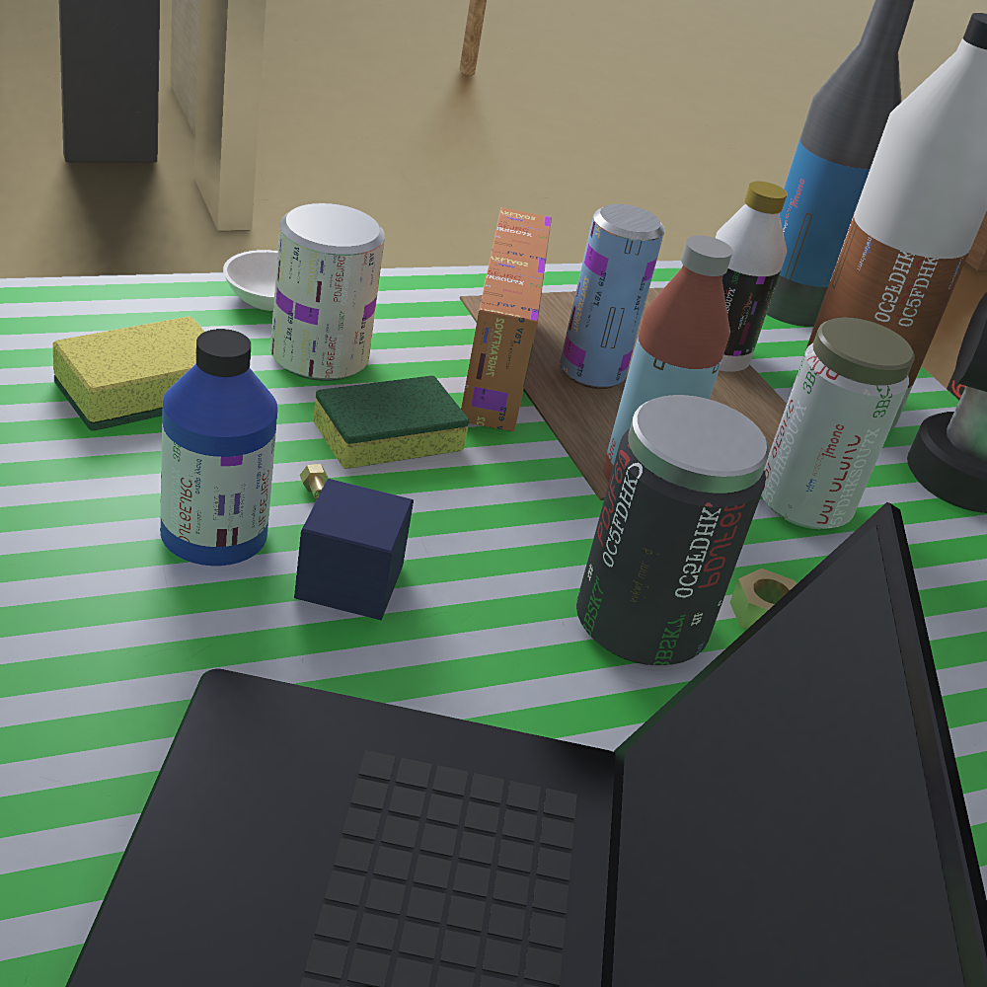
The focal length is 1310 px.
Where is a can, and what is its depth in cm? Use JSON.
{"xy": [611, 295], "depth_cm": 96.3}
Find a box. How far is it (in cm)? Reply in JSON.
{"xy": [506, 320], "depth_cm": 89.5}
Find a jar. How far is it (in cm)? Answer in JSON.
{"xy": [836, 421], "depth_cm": 85.7}
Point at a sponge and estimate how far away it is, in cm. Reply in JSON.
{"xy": [389, 420], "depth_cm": 88.9}
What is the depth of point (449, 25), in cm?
374.8
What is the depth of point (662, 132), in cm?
334.1
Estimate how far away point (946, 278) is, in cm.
95.8
